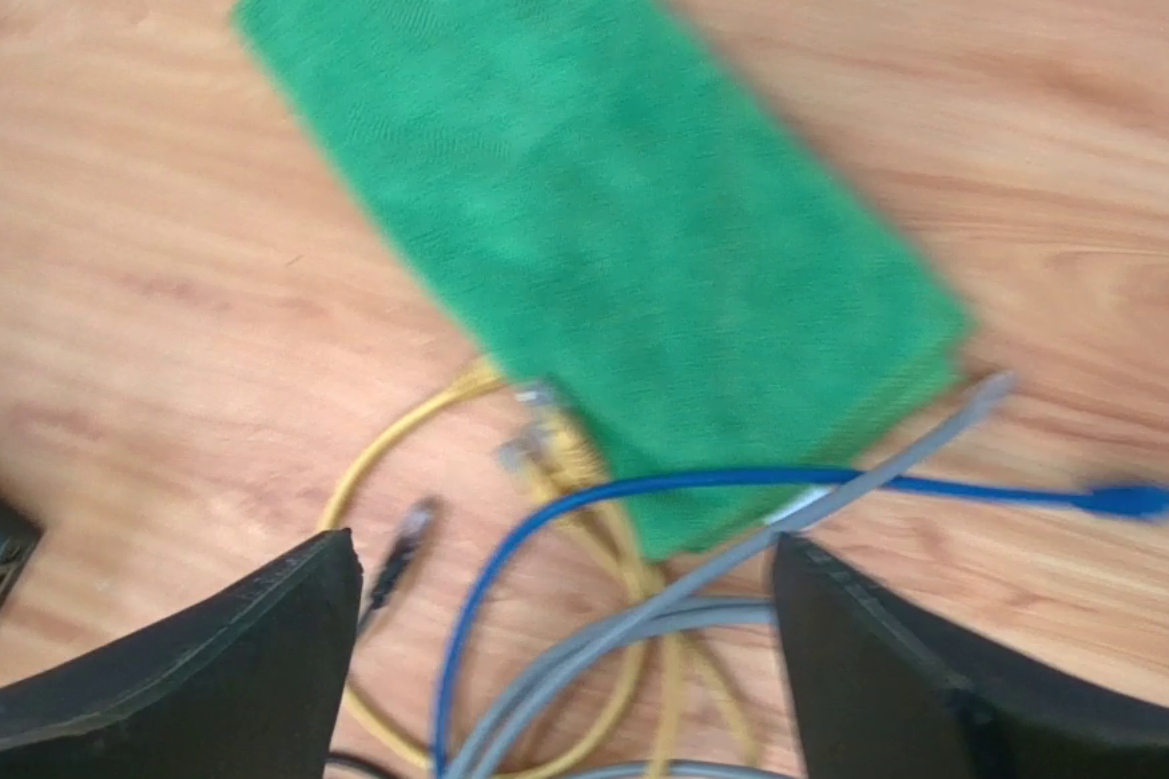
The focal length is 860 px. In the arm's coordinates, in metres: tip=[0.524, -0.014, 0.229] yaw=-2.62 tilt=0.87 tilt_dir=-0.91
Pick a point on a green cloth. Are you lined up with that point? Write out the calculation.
Green cloth: pixel (605, 214)
Going straight down, the gripper lands at: (648, 481)
Gap right in the picture ~ -0.017 m
Gap up in the picture ~ 0.104 m
Picture right, in the arm's axes = (cos(yaw), sin(yaw)) = (cos(-2.62), sin(-2.62)) = (-0.867, -0.498)
Picture up, in the arm's axes = (-sin(yaw), cos(yaw)) = (0.498, -0.867)
Move = gap right * picture right + gap up * picture up = -0.017 * (-0.867, -0.498) + 0.104 * (0.498, -0.867) = (0.067, -0.082) m
Target = tip + move = (0.524, -0.014) + (0.067, -0.082) = (0.591, -0.096) m
Distance to move = sqrt(0.067**2 + (-0.082)**2) = 0.106 m
Lined up (within 0.02 m)? 0.106 >= 0.02, so no
